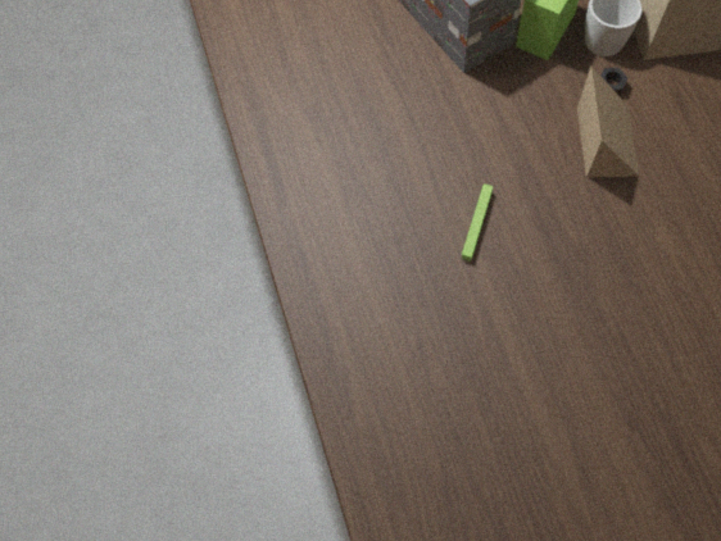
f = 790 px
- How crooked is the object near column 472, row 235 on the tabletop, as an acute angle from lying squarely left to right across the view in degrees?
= 71
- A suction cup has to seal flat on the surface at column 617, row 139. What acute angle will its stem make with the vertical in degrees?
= 54
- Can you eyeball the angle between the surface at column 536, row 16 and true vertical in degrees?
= 0
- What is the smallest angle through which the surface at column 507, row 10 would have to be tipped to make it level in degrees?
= 90
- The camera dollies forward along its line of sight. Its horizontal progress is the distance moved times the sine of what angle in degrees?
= 22
